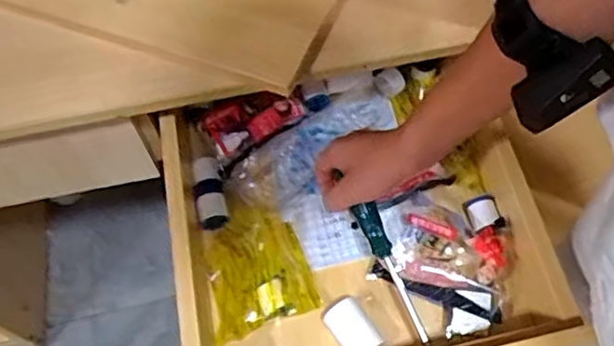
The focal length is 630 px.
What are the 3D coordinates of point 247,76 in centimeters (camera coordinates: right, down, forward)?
(-5.6, -9.2, 60.3)

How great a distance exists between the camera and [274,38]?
0.610m

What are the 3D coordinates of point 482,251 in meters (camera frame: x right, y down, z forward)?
(0.169, 0.076, 0.602)

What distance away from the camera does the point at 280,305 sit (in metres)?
0.616

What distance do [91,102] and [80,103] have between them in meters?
0.010

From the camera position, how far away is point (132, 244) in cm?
130.8

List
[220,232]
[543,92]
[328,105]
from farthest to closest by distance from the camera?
[328,105]
[220,232]
[543,92]

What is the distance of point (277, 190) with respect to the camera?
0.684m

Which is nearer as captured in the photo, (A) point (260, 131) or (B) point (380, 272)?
(B) point (380, 272)

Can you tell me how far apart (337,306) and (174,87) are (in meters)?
0.259

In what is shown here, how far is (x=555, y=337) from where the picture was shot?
0.490 metres

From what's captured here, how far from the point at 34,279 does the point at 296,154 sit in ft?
2.367

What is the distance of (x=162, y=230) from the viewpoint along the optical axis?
1.327 metres

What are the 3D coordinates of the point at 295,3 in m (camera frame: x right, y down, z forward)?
(-0.011, -0.168, 0.626)

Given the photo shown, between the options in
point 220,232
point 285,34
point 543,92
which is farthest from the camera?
point 220,232

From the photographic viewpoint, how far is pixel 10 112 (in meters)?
0.612

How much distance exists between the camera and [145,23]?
2.078ft

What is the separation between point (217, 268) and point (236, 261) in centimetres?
2.0

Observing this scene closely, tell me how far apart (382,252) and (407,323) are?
0.283ft

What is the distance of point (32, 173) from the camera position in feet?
2.337

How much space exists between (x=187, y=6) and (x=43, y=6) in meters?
0.141

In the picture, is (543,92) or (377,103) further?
(377,103)

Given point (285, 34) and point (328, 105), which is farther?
point (328, 105)
